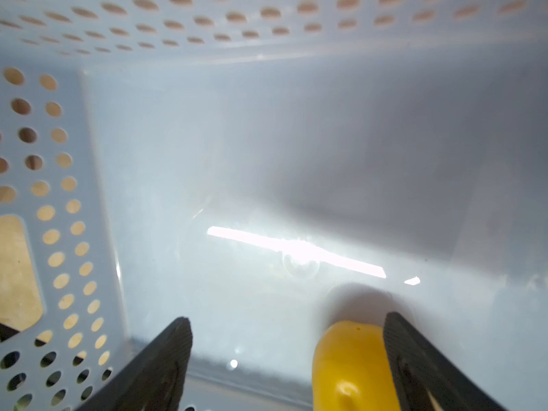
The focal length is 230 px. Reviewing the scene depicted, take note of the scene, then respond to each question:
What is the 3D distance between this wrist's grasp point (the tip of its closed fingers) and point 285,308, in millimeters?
65

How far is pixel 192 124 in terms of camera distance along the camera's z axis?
0.475 feet

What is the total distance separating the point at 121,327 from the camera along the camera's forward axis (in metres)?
0.207

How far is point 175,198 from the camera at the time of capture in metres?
0.162

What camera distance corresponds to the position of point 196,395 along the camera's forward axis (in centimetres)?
19.2

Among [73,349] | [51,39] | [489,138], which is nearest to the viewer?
[489,138]

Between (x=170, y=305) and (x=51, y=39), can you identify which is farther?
(x=170, y=305)

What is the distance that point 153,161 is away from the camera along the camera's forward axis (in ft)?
0.524

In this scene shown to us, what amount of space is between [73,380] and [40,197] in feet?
0.409

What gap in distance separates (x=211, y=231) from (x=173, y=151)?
0.054 meters

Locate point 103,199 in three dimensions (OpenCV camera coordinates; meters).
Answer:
(-0.126, -0.004, 0.179)

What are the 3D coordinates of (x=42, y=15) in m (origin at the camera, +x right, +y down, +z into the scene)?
(-0.100, -0.077, 0.103)

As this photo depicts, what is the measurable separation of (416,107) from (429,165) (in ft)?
0.092

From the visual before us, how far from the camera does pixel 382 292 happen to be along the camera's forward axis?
0.445 feet

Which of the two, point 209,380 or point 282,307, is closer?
point 282,307

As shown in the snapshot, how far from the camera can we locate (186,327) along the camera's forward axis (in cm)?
9.7

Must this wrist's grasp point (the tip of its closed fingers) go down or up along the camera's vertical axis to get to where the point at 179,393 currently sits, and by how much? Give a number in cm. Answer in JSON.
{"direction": "down", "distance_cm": 1.8}

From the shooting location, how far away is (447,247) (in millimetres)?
118

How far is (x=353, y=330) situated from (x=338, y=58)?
0.137 meters

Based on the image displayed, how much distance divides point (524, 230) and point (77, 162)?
263 mm

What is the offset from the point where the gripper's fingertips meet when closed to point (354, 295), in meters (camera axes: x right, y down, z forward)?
(0.044, 0.004, 0.045)

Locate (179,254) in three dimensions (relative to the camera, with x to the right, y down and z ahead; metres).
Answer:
(-0.068, 0.033, 0.174)

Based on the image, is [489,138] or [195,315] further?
[195,315]

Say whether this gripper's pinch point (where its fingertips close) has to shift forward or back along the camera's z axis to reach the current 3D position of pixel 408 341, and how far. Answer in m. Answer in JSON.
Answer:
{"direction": "back", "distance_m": 0.020}

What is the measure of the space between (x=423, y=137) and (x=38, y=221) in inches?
8.83

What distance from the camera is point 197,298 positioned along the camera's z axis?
18.0 cm

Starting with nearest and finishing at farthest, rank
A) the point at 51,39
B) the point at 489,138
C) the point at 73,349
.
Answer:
the point at 489,138
the point at 51,39
the point at 73,349
